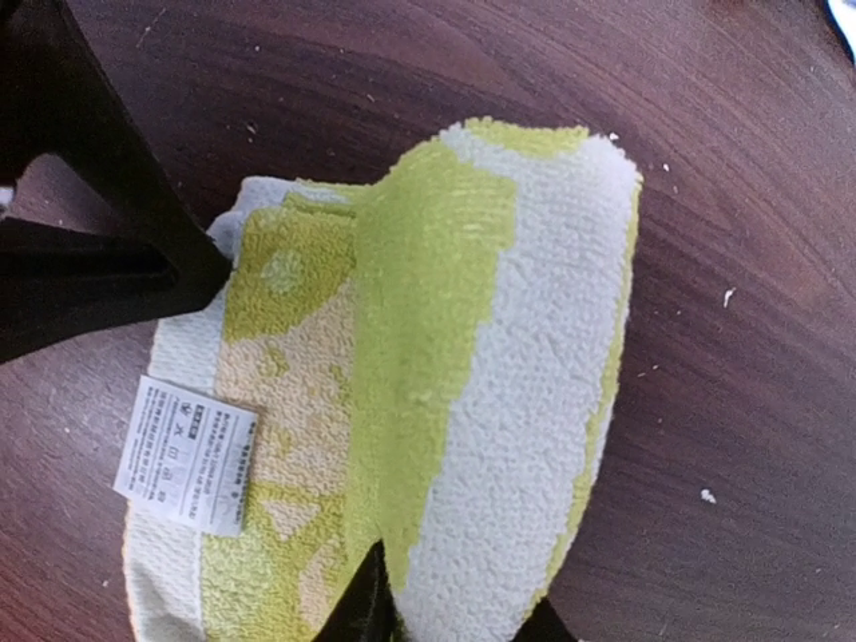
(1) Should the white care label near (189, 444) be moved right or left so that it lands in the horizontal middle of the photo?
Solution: Right.
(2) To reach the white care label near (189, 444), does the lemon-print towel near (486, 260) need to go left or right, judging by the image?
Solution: Left.
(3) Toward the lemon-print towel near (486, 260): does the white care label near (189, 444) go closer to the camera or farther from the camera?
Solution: Closer.
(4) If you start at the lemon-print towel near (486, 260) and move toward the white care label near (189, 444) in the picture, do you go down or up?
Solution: Down.
